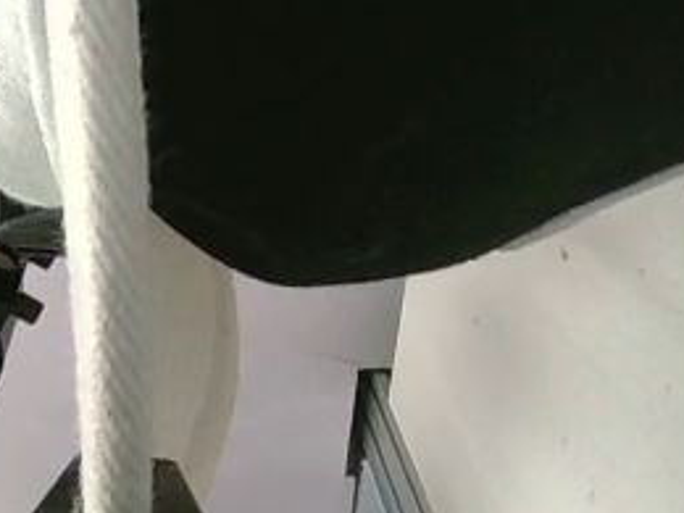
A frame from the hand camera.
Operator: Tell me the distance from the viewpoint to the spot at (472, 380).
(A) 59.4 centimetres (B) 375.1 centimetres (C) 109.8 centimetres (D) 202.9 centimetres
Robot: A
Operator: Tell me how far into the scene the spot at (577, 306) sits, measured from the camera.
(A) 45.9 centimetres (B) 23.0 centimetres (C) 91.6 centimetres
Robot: A
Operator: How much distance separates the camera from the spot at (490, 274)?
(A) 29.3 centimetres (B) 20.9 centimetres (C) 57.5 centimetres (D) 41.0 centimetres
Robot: C
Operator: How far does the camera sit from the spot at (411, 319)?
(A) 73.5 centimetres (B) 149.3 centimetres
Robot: A
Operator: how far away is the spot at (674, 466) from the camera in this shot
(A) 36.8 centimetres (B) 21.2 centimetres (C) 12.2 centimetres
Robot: A
